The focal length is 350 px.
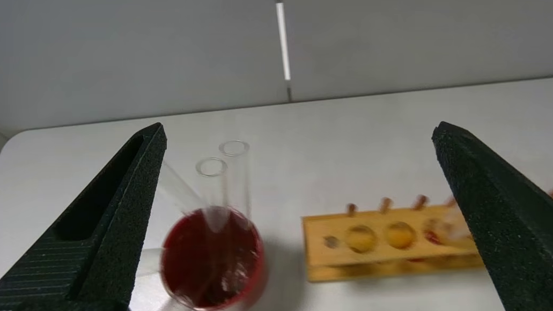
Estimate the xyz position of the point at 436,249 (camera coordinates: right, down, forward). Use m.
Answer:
(0.120, 0.070, 0.262)

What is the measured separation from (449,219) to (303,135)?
198 mm

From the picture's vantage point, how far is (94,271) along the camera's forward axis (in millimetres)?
71

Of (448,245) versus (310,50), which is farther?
(310,50)

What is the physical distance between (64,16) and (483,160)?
0.369 meters

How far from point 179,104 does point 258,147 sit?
0.119m

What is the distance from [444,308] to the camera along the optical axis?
32.0 centimetres

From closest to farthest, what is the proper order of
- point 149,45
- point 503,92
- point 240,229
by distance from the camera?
1. point 240,229
2. point 149,45
3. point 503,92

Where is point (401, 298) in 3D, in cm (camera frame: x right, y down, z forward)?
(11.7, 13.4, 32.8)

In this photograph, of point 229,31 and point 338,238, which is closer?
point 338,238

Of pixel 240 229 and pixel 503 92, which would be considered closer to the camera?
pixel 240 229

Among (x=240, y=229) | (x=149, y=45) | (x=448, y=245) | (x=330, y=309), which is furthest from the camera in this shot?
(x=149, y=45)

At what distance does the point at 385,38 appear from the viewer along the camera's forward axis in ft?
1.187

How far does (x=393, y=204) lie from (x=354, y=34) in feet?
0.605

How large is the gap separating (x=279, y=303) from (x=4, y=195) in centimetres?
36.9

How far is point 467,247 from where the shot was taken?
26.2cm

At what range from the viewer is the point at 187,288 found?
29.5cm

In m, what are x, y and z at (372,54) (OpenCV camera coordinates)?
(0.107, -0.113, 0.381)

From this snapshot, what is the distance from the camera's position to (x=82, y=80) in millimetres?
399

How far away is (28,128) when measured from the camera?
0.480 m

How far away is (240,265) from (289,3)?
253 millimetres

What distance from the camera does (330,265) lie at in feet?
0.868

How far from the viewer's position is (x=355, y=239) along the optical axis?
0.272m
